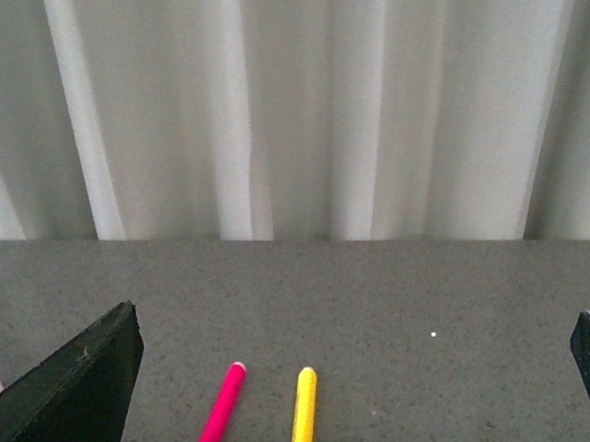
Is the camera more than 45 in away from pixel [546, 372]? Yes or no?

no

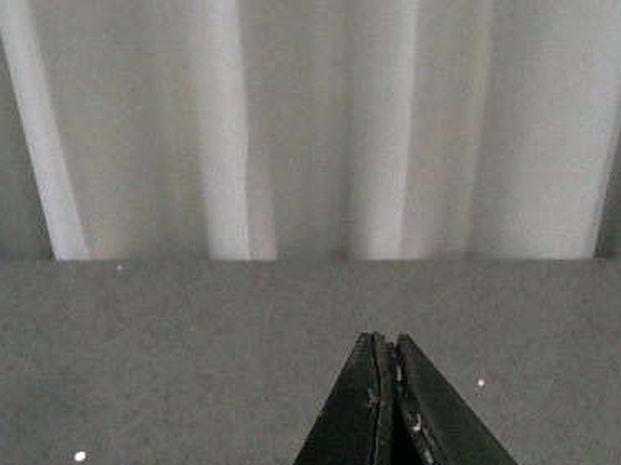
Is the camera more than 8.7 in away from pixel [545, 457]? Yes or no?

yes

